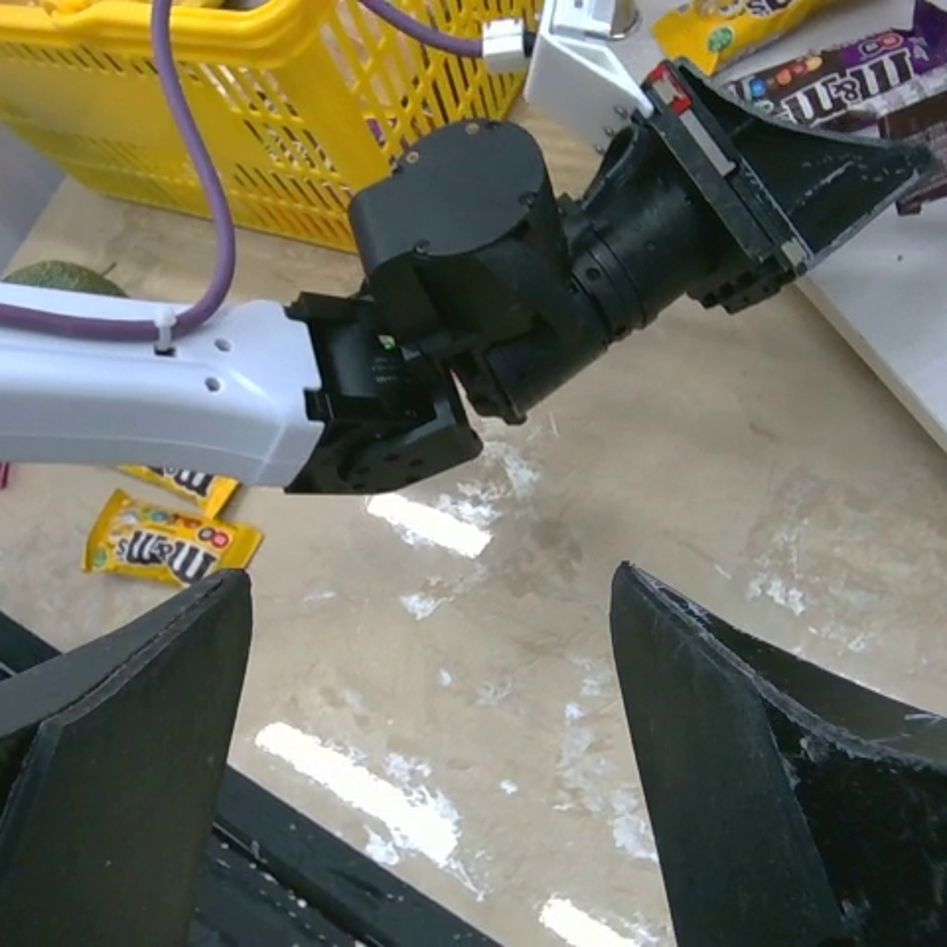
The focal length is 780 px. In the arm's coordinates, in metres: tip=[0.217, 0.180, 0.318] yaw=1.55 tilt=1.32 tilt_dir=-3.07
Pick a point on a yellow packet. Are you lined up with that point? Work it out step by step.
Yellow packet: at (145, 541)
Going straight down, the gripper lands at: (629, 743)
Error right in the picture ≈ -0.306 m
Error up in the picture ≈ 0.140 m
Picture right, in the arm's axes = (cos(yaw), sin(yaw)) = (cos(1.55), sin(1.55)) = (0.021, 1.000)
Picture up, in the arm's axes = (-sin(yaw), cos(yaw)) = (-1.000, 0.021)
Move = error right × picture right + error up × picture up = -0.306 × (0.021, 1.000) + 0.140 × (-1.000, 0.021) = (-0.146, -0.303) m
Target = tip + move = (0.217, 0.180) + (-0.146, -0.303) = (0.071, -0.123) m
Distance to move = √((-0.146)² + (-0.303)²) = 0.336 m
Lined up (within 0.02 m)? 0.336 ≥ 0.02, so no
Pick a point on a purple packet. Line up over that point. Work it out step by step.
Purple packet: at (819, 89)
Going straight down, the gripper lands at: (629, 743)
Error right in the picture ≈ 0.146 m
Error up in the picture ≈ 0.321 m
Picture right, in the arm's axes = (cos(yaw), sin(yaw)) = (cos(1.55), sin(1.55)) = (0.021, 1.000)
Picture up, in the arm's axes = (-sin(yaw), cos(yaw)) = (-1.000, 0.021)
Move = error right × picture right + error up × picture up = 0.146 × (0.021, 1.000) + 0.321 × (-1.000, 0.021) = (-0.318, 0.153) m
Target = tip + move = (0.217, 0.180) + (-0.318, 0.153) = (-0.101, 0.333) m
Distance to move = √((-0.318)² + 0.153²) = 0.353 m
Lined up before the move (within 0.02 m)? 0.353 ≥ 0.02, so no
